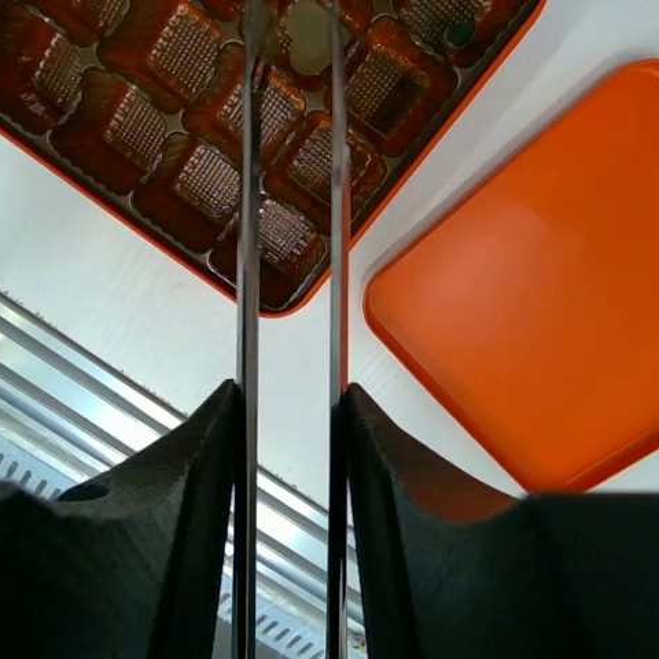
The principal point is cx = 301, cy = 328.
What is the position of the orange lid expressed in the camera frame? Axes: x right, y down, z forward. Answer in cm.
(14.1, -1.0, 28.7)
